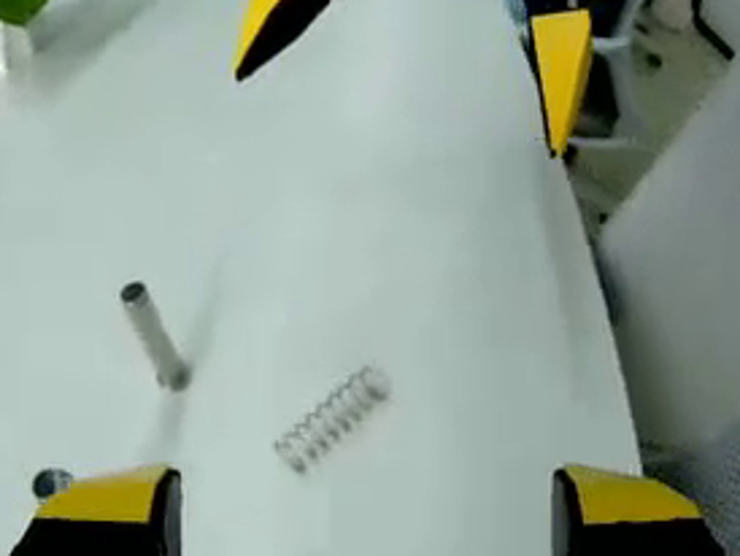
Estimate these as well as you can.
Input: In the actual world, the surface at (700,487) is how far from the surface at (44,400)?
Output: That's roughly 0.298 meters.
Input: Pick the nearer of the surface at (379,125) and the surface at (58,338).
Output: Looks like the surface at (58,338).
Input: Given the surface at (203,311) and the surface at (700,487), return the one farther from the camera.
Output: I think the surface at (203,311).
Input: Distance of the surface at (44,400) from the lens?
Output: Around 0.236 meters.
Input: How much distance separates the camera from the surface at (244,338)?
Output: About 0.264 meters.
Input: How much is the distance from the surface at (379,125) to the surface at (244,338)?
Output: They're about 0.196 meters apart.
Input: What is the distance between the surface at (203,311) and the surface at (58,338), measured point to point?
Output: Somewhere around 0.080 meters.
